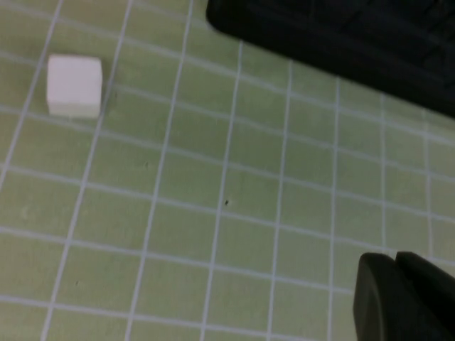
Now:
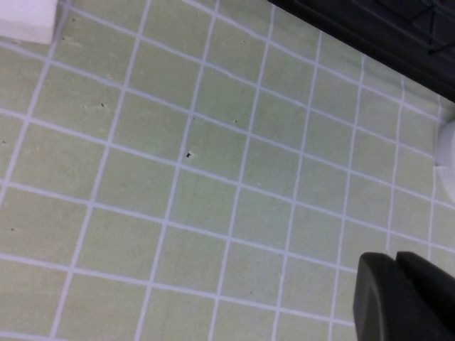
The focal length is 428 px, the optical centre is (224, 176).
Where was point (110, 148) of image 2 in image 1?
[156, 203]
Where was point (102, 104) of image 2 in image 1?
[146, 164]
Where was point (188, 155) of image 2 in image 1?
[226, 202]
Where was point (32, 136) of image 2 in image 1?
[88, 198]
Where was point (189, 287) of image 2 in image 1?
[240, 327]
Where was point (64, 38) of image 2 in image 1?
[109, 111]
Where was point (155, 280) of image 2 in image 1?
[207, 322]
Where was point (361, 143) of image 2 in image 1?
[391, 176]
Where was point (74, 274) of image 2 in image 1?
[133, 320]
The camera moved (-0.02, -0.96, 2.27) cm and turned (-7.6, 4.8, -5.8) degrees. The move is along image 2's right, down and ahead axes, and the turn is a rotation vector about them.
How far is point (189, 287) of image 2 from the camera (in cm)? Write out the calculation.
In image 1: (240, 327)
Lens distortion: small
With the camera's turn undone = (240, 327) rotated by (7.6, -4.8, 5.8) degrees = (192, 265)
Shift in y = 265 - 287 = -22 px
Pixels from centre = 265 - 176 = 89 px
Depth = (focal length × move down - pixels from centre × move ahead) / shift = (428 × (-0.96) - 89 × 2.27) / (-22) = (-410.88 - 202.03) / (-22) = -612.91 / (-22) = 27.9 cm
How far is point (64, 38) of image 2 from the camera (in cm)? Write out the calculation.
In image 1: (109, 111)
Lens distortion: small
With the camera's turn undone = (109, 111) rotated by (7.6, -4.8, 5.8) degrees = (76, 35)
Shift in x = 76 - 64 = 12 px
Pixels from centre = 76 - 224 = -148 px
Depth = (focal length × move right - pixels from centre × move ahead) / shift = (428 × (-0.02) - (-148) × 2.27) / 12 = (-8.56 - (-335.96)) / 12 = 327.4 / 12 = 27.3 cm
